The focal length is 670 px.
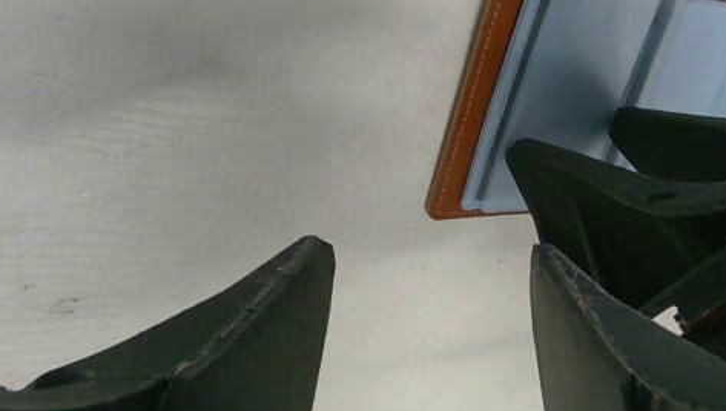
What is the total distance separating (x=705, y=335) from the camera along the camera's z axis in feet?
0.58

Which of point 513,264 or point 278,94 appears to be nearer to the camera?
point 278,94

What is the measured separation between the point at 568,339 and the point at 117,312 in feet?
0.54

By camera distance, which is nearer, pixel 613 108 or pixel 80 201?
pixel 80 201

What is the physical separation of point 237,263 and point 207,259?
0.033ft

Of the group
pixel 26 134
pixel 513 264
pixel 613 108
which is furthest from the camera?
pixel 513 264

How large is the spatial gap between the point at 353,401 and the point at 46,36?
190 millimetres

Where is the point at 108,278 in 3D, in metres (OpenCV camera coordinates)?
(-0.076, 0.022, 0.214)

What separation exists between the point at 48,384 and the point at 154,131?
0.422ft

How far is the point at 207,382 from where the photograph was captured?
0.08 metres

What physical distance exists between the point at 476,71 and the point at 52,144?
0.13 meters

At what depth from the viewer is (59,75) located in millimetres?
178

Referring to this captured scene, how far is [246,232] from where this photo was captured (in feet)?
0.74

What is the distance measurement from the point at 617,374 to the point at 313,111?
0.15 metres

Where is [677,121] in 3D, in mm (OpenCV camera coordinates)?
(118, -31, 235)

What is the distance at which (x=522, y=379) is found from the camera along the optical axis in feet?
1.13

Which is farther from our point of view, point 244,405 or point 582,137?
point 582,137

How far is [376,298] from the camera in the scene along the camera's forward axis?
0.877 feet

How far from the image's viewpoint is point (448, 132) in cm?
23.9

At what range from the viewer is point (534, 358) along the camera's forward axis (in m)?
0.34

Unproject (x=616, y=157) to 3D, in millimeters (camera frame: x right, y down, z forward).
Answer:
(109, -21, 273)

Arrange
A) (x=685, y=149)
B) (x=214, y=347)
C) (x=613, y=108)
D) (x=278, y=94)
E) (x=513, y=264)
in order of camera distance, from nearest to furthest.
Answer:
(x=214, y=347)
(x=278, y=94)
(x=685, y=149)
(x=613, y=108)
(x=513, y=264)

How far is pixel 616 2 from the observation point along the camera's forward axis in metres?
0.23
